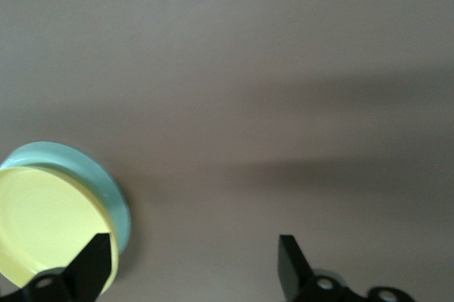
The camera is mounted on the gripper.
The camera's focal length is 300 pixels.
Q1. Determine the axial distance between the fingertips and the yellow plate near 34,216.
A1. 0.190 m

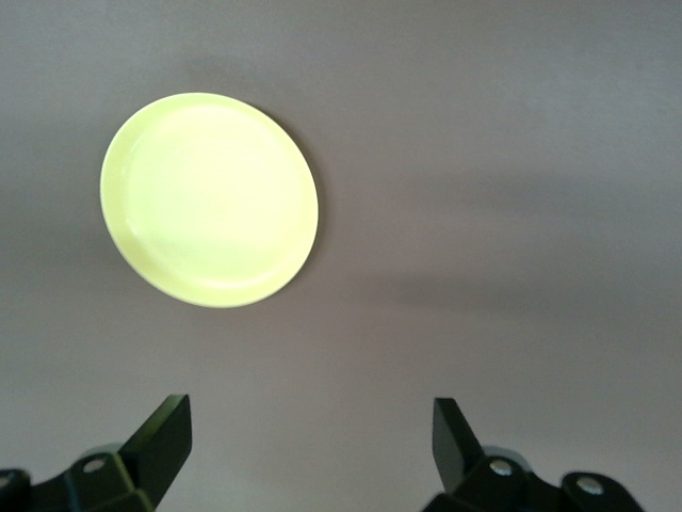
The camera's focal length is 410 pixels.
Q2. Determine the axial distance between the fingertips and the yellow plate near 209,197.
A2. 0.212 m

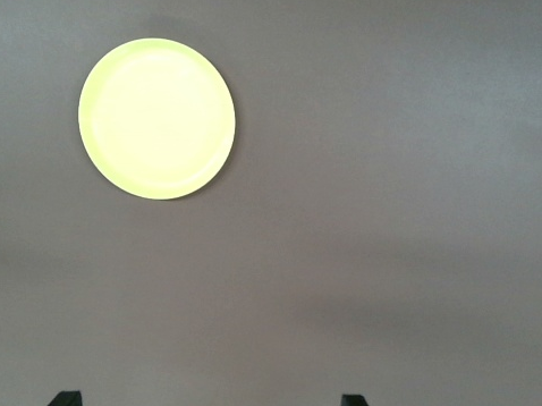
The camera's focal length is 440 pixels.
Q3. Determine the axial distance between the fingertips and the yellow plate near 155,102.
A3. 0.392 m

